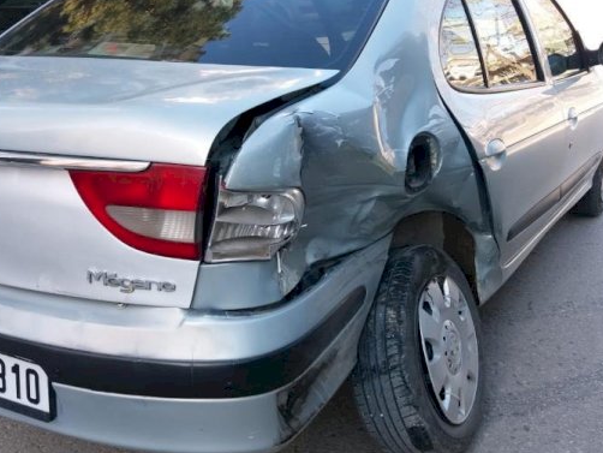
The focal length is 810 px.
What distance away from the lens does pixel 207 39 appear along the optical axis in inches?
104

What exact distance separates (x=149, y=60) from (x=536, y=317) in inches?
89.2

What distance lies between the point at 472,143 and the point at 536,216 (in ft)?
3.15

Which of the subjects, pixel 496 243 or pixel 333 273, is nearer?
pixel 333 273

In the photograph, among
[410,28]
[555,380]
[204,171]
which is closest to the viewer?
[204,171]

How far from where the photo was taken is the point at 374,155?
87.5 inches

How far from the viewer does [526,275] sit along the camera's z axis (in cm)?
435

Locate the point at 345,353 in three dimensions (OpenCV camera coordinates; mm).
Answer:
(121, 351, 2236)

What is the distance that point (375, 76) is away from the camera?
2.37 metres

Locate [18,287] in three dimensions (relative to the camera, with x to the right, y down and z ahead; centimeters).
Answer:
(-71, 15, 208)

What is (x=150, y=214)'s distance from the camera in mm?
1886

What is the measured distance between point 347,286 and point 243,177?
0.51 m

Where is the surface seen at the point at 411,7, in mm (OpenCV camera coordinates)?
(367, -729, 2678)

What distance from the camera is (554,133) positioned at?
3565mm

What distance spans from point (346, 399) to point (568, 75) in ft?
6.88

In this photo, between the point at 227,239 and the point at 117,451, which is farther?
the point at 117,451

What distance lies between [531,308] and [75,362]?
2577 millimetres

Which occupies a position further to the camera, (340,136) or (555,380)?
(555,380)

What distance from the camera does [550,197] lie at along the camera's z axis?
12.2 feet

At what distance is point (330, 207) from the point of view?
6.85 ft

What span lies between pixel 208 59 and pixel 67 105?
0.63 m

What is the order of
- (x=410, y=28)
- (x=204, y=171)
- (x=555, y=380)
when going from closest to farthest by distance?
(x=204, y=171)
(x=410, y=28)
(x=555, y=380)

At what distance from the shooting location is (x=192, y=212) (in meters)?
1.86
